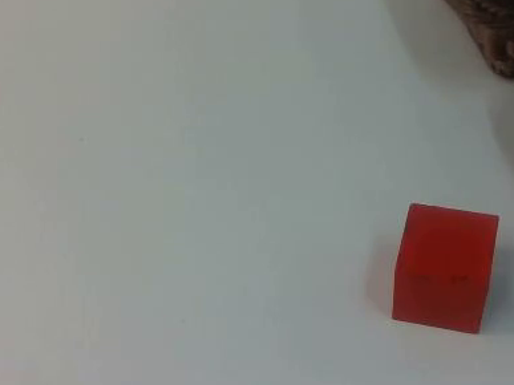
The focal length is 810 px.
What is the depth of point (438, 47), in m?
0.61
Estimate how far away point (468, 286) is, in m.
0.42
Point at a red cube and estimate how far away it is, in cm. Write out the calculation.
Location: (442, 270)
Edge pixels: (434, 325), (453, 210)
Span in the image = sqrt((453 - 434)**2 + (325 - 210)**2) = 117 px
True span ~ 6.5 cm
Depth = focal length * true span / span in the image = 810 * 6.5 / 117 = 45.0 cm
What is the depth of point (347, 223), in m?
0.51
